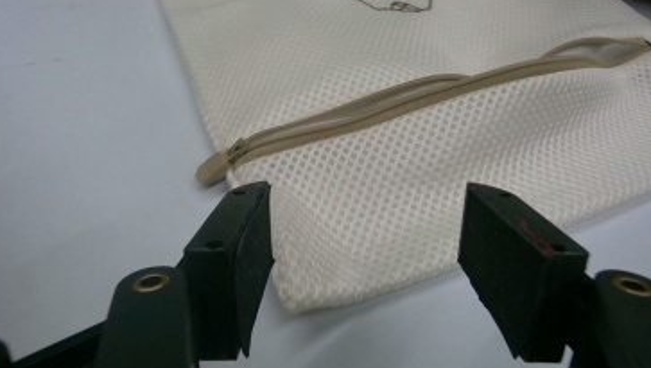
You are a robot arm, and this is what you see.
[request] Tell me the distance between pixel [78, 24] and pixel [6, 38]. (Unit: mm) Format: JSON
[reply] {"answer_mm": 43}
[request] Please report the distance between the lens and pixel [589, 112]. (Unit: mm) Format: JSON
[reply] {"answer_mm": 194}
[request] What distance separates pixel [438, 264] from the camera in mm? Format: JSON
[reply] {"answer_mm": 146}
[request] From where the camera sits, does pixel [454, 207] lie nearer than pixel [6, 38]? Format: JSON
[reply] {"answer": true}
